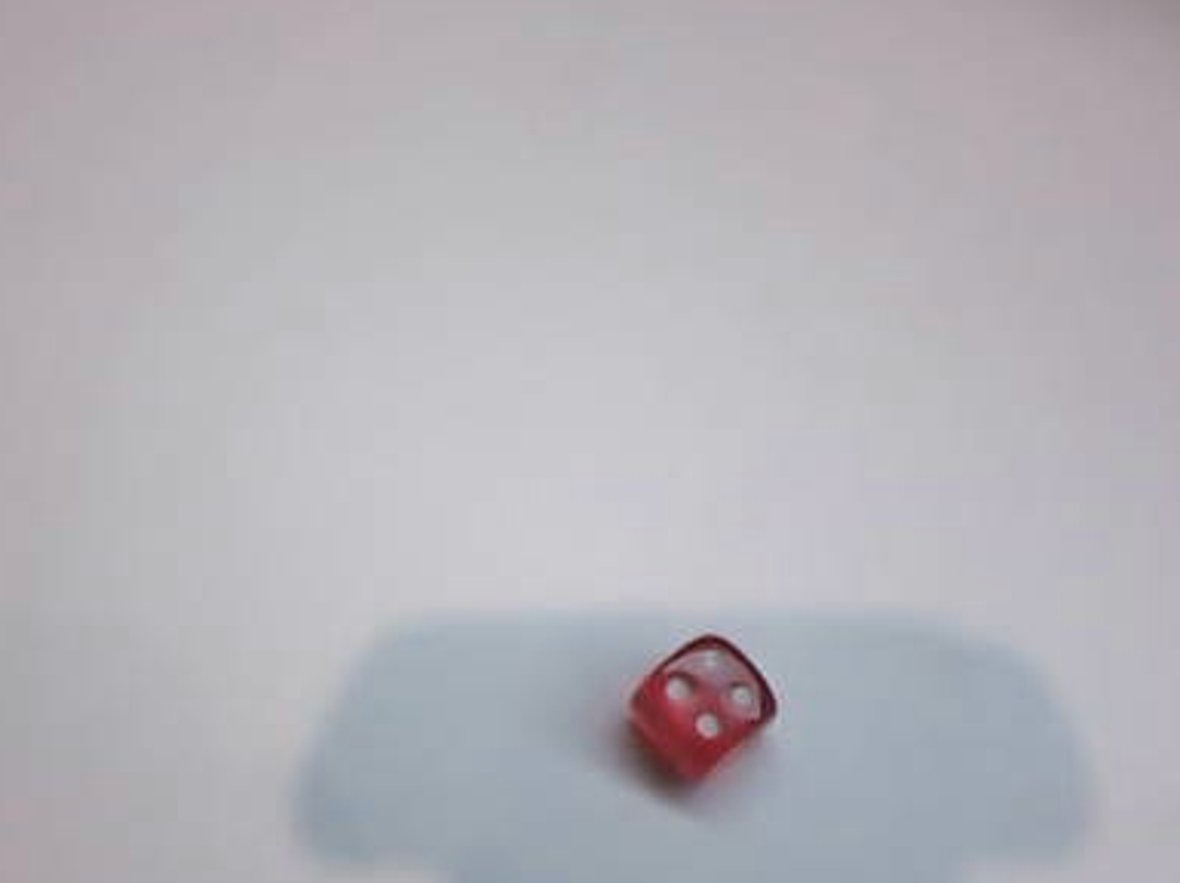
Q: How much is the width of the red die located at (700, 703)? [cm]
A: 1.4 centimeters
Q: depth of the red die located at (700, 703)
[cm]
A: 14.8 centimeters
